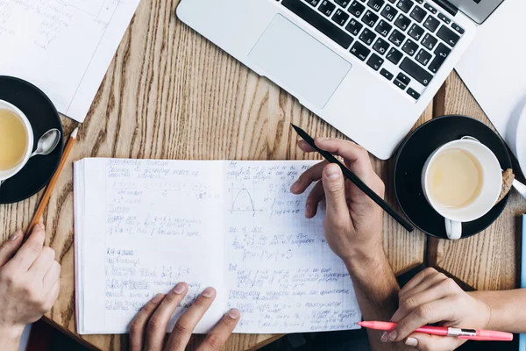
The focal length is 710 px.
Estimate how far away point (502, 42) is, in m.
0.855
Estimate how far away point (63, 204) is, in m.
0.833
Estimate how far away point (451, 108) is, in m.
0.855
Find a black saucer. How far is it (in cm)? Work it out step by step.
Position in the image: (419, 158)
Edges: (418, 228), (463, 117)
Span in the image = √((463 − 418)² + (228 − 117)²) = 120 px
Actual span ≈ 14.2 cm
Distance from the camera = focal length × actual span ÷ span in the image = 710 × 14.2 ÷ 120 = 84.0 cm
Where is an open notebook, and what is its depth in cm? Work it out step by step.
Position in the image: (203, 246)
Edges: (74, 222), (348, 275)
Span in the image = √((348 − 74)² + (275 − 222)²) = 279 px
Actual span ≈ 33.0 cm
Distance from the camera = focal length × actual span ÷ span in the image = 710 × 33.0 ÷ 279 = 84.0 cm
